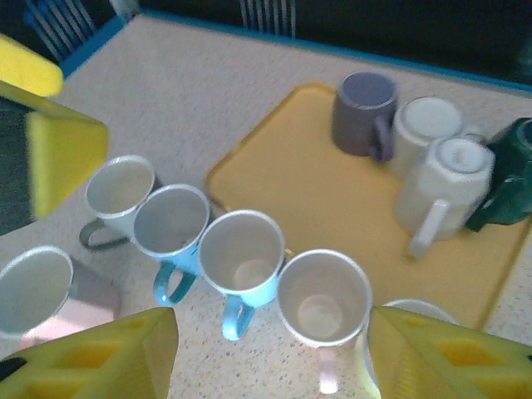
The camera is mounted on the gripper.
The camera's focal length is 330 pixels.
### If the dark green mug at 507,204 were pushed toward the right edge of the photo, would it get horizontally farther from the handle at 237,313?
yes

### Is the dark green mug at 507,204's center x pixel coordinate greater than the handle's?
yes

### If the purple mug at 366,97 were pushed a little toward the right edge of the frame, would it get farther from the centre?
yes

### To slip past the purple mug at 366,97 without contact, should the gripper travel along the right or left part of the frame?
left

